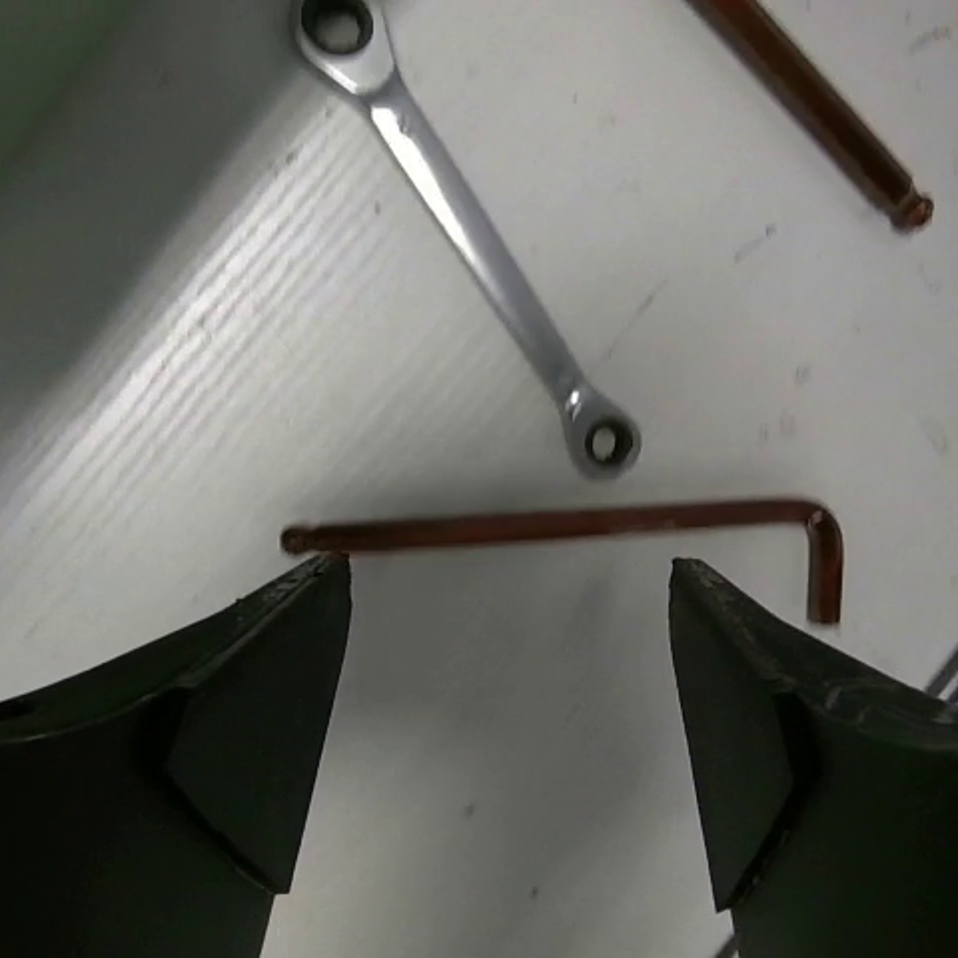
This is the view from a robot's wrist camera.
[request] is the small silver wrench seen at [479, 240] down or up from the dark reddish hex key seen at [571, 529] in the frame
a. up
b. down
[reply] a. up
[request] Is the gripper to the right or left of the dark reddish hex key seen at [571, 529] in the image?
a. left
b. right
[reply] a. left
